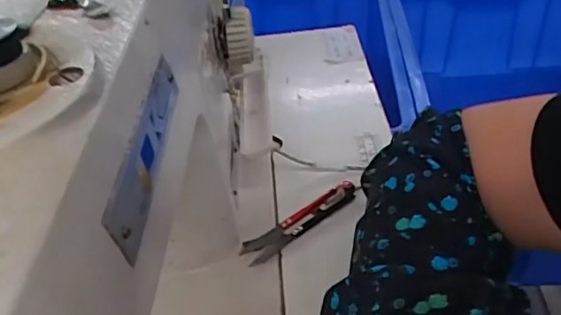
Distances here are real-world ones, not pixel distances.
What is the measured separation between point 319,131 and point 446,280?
22.59 inches

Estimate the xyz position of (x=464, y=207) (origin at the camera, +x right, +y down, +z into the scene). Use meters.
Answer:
(0.112, 0.030, 0.327)

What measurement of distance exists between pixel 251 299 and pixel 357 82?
0.40m

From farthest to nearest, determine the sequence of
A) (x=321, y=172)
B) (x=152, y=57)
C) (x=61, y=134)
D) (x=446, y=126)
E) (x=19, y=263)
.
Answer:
(x=321, y=172)
(x=446, y=126)
(x=152, y=57)
(x=61, y=134)
(x=19, y=263)

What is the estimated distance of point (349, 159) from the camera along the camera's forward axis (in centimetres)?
47.4

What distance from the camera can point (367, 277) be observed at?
0.970ft

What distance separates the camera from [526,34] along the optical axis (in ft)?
3.29

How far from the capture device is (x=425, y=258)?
304 millimetres

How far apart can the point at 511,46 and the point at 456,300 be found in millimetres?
873

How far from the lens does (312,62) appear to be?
24.82 inches

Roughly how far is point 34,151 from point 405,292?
0.639 feet

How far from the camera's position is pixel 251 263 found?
398 mm

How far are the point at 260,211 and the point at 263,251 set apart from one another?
0.08 meters

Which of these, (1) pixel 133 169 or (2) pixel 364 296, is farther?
(2) pixel 364 296

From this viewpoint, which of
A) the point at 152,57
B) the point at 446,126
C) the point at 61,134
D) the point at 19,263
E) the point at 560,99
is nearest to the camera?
the point at 19,263

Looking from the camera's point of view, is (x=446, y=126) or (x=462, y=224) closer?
(x=462, y=224)

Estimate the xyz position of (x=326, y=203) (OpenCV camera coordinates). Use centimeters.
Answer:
(3.7, 3.7, 43.1)

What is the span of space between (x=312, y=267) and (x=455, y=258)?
0.407 ft

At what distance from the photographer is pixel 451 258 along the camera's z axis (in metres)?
0.30

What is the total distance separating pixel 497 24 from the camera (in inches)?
39.54

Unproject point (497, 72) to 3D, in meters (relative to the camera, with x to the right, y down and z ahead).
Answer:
(0.430, -0.167, 1.062)

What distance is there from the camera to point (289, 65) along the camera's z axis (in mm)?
645

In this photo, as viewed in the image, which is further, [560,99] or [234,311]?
[234,311]
